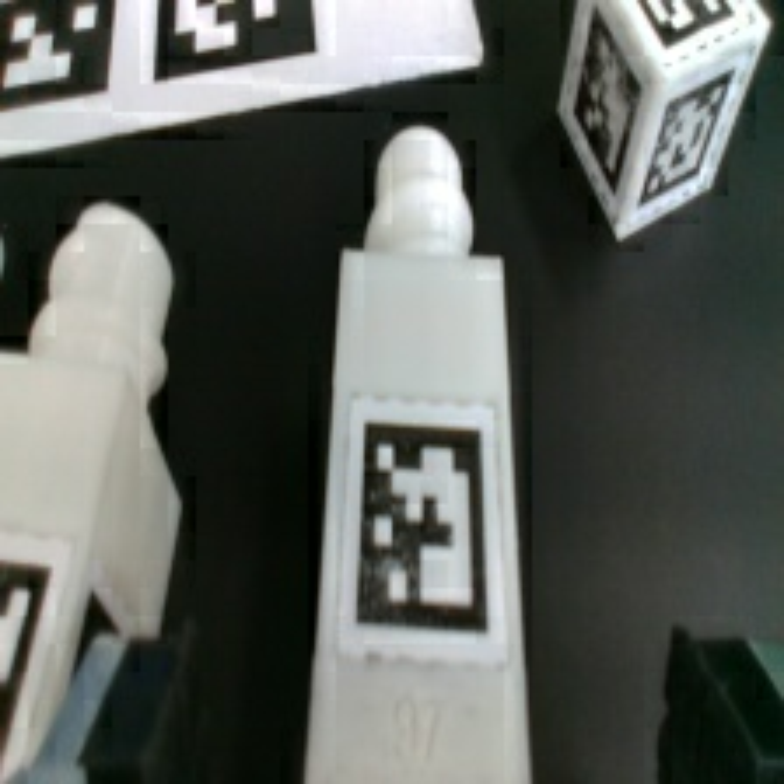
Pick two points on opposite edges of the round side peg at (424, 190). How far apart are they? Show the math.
Actual size ~ 2.0 cm
Endpoints: (376, 187), (463, 193)
Size in the image = sqrt((463 - 376)**2 + (193 - 187)**2) = 87 px
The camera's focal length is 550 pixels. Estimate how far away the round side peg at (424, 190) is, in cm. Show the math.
Depth = focal length * actual size / size in the image = 550 * 2.0 / 87 = 12.6 cm
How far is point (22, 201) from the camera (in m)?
0.149
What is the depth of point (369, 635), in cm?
8.1
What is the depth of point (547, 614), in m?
0.115
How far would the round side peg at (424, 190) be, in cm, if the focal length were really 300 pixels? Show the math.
Depth = focal length * actual size / size in the image = 300 * 2.0 / 87 = 6.9 cm
